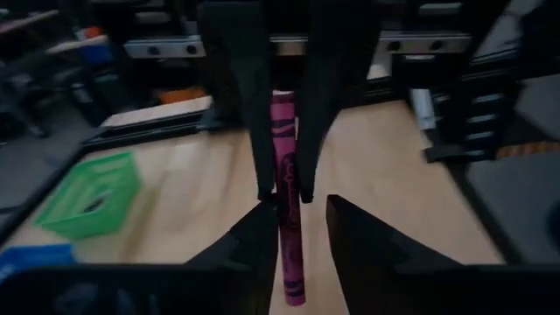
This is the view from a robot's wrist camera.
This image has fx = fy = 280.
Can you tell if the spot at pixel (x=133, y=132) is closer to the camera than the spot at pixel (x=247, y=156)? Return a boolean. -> false
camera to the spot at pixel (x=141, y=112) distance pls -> 82.9 cm
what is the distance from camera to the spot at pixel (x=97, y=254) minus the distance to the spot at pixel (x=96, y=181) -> -11.3 cm
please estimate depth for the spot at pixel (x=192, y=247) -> 39.8 cm
